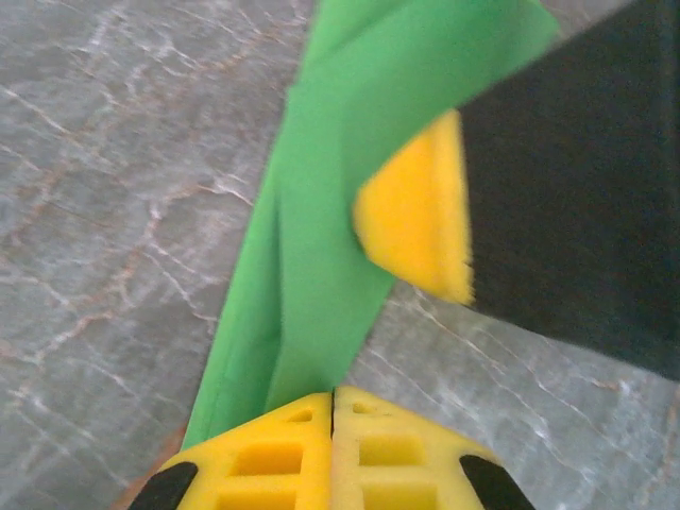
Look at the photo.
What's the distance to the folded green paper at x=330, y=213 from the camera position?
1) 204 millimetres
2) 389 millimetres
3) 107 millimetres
3
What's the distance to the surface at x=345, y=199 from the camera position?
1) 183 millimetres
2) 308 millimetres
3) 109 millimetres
3
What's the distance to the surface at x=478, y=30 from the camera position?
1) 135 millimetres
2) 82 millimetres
1
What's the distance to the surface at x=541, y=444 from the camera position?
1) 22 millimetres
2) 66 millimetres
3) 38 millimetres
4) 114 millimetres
4
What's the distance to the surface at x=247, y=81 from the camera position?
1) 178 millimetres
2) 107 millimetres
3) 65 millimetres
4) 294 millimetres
2
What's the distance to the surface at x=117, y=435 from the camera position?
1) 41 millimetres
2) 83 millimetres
2
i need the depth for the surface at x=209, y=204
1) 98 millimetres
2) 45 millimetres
1
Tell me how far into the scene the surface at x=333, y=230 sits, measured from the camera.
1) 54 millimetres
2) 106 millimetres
2
